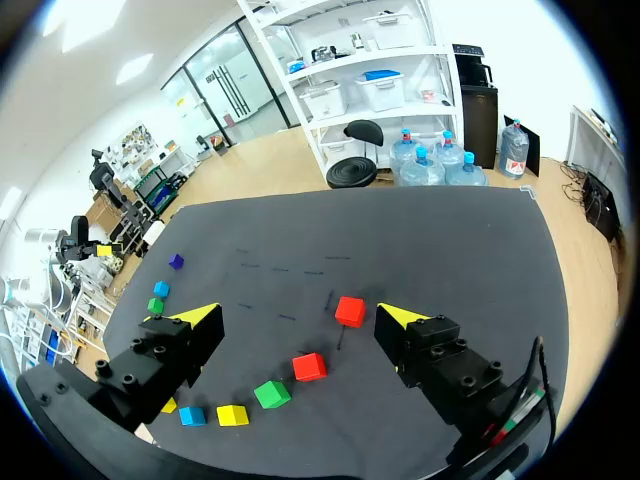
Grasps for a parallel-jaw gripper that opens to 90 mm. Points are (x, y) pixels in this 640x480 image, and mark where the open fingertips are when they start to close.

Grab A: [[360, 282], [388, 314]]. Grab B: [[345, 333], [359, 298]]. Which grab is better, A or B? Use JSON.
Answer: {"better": "B", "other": "misses"}

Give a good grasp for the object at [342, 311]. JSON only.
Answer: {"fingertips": [[334, 311], [372, 318]]}

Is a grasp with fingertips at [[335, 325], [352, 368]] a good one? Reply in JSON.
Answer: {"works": false, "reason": "misses"}

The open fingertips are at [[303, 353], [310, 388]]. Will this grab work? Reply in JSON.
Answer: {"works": true}

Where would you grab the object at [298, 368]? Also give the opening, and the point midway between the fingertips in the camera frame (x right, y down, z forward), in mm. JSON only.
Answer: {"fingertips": [[294, 373], [333, 363]], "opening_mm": 54, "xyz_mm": [9, 174, 228]}

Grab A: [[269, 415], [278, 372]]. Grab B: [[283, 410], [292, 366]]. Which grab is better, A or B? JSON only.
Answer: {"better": "A", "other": "slips"}

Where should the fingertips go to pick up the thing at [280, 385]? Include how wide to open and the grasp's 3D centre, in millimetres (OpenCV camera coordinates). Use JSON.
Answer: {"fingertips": [[267, 377], [287, 413]], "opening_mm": 60, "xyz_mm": [-39, 213, 215]}

